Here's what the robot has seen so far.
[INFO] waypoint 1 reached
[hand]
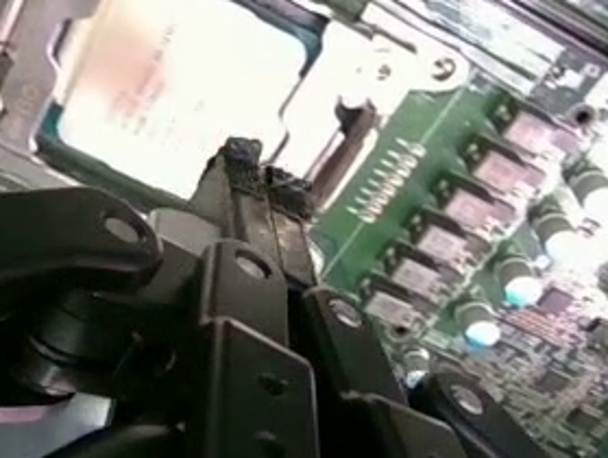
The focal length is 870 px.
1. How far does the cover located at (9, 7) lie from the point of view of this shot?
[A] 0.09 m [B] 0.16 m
[B] 0.16 m
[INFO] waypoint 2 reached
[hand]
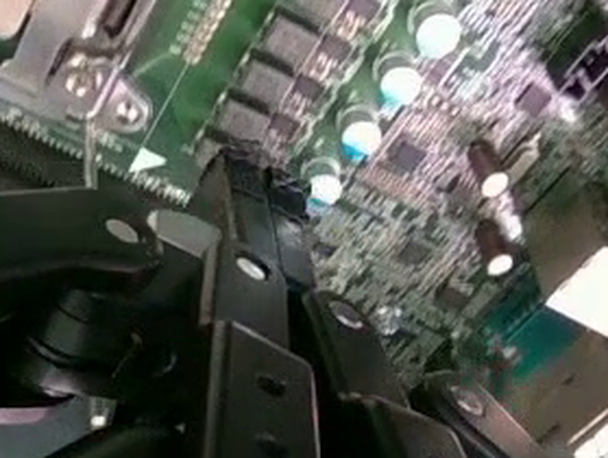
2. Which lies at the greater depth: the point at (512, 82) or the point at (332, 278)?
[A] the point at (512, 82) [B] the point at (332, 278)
[B] the point at (332, 278)
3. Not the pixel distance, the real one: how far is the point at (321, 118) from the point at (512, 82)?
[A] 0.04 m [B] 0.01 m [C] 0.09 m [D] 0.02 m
[A] 0.04 m
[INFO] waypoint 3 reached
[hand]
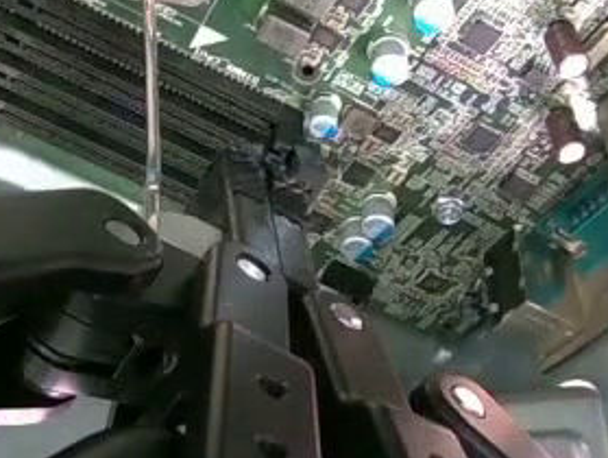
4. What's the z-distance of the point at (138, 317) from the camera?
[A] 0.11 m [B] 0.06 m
[A] 0.11 m
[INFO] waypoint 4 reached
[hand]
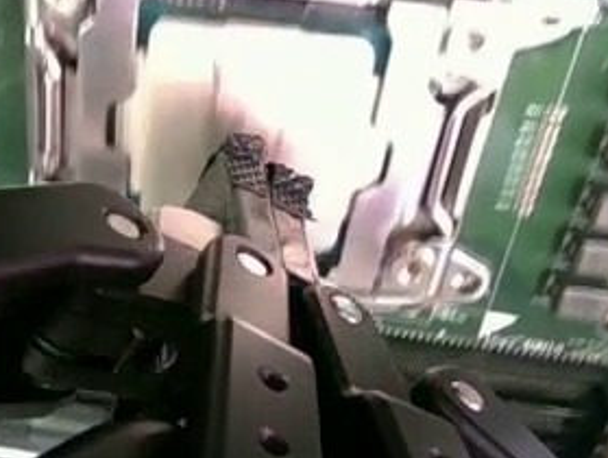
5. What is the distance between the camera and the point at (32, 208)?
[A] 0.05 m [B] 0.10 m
[B] 0.10 m
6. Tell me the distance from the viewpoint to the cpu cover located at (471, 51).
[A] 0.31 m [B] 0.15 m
[B] 0.15 m
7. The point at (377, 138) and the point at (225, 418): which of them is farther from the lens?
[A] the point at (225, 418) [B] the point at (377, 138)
[B] the point at (377, 138)
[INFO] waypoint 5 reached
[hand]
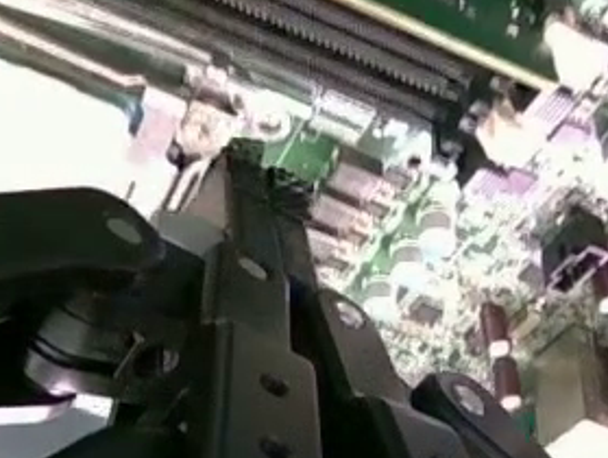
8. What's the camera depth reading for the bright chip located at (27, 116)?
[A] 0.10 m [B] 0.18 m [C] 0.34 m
[B] 0.18 m
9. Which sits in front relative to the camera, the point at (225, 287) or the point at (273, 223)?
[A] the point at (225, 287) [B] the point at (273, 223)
[A] the point at (225, 287)
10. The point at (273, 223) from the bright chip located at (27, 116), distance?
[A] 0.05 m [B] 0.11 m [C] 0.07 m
[C] 0.07 m
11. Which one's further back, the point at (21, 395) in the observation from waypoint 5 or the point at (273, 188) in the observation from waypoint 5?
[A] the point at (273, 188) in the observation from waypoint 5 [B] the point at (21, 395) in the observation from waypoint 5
[A] the point at (273, 188) in the observation from waypoint 5
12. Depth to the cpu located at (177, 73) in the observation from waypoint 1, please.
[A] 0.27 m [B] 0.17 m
[B] 0.17 m
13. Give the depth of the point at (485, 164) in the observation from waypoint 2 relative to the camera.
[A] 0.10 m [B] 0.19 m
[B] 0.19 m
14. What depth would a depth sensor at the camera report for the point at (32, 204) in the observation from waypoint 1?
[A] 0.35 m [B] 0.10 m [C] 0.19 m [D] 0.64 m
[B] 0.10 m
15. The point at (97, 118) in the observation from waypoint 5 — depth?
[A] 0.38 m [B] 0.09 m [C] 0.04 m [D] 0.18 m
[D] 0.18 m
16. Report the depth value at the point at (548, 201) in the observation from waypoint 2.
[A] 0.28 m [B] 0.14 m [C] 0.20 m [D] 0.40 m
[C] 0.20 m
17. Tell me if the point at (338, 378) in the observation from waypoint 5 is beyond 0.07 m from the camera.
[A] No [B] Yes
[B] Yes
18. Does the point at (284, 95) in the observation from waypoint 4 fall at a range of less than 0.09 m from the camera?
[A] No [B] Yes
[A] No
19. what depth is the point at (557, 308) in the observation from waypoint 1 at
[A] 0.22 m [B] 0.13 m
[A] 0.22 m
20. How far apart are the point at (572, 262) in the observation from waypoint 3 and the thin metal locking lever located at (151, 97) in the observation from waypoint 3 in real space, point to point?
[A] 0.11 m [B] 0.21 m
[A] 0.11 m
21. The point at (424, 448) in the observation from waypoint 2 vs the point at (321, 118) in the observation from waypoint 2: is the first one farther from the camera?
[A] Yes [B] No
[B] No
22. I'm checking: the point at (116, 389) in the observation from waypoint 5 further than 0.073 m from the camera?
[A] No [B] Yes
[B] Yes
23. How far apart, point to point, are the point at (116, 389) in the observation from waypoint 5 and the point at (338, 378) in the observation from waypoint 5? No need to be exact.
0.03 m
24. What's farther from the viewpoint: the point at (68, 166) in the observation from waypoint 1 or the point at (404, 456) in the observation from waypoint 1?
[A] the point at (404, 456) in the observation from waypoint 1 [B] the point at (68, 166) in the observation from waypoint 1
[B] the point at (68, 166) in the observation from waypoint 1
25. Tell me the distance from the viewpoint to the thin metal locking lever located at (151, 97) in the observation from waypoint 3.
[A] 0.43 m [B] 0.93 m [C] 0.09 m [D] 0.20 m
[D] 0.20 m
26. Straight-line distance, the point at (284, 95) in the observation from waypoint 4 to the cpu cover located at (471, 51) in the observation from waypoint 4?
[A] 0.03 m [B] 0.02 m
[A] 0.03 m
